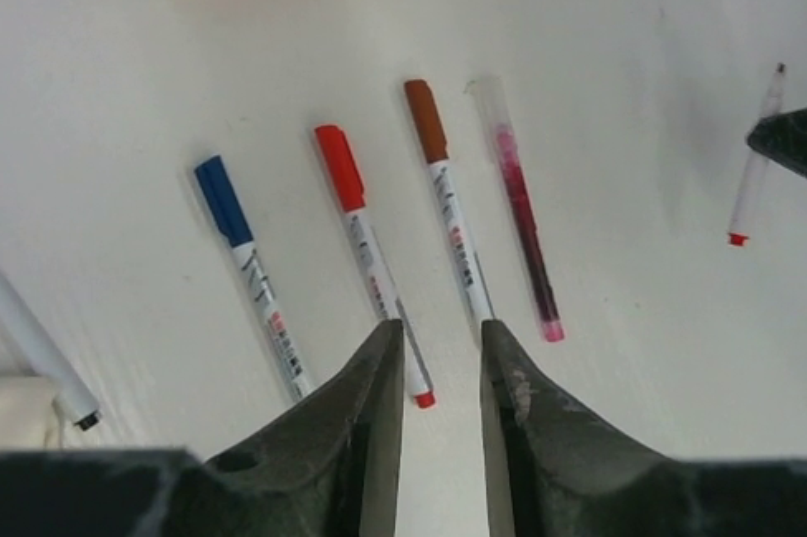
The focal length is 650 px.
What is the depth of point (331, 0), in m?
0.314
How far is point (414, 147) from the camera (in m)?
0.322
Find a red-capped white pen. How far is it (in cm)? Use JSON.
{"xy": [371, 258], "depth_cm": 30.1}
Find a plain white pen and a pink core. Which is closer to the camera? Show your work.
Plain white pen: pixel (25, 332), depth: about 25.4 cm
Pink core: pixel (521, 207), depth: about 33.5 cm
Compare the depths: 25.4 < 33.5
Closer: plain white pen
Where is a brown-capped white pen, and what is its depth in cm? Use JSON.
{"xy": [452, 207], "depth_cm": 31.8}
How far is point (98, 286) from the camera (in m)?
0.268
